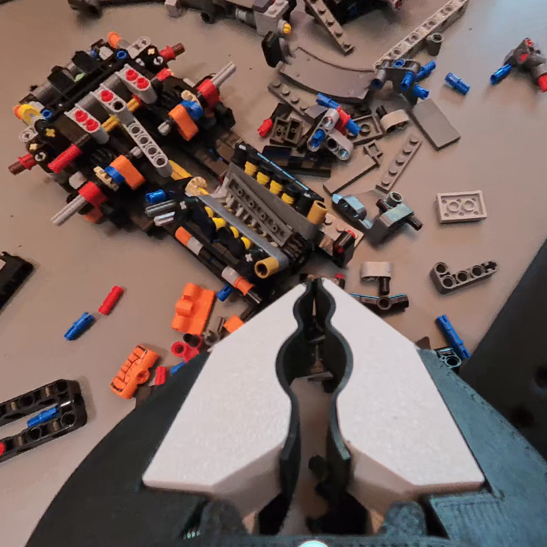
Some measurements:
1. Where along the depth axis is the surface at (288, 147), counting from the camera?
Depth: 22 cm.
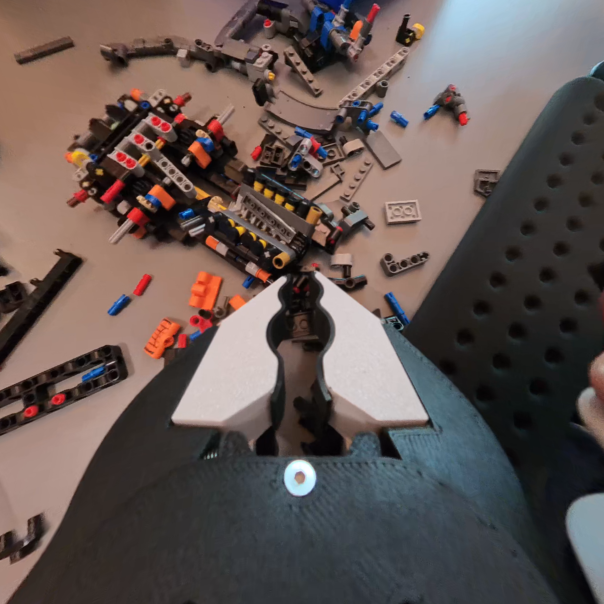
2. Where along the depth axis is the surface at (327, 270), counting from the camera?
Depth: 18 cm.
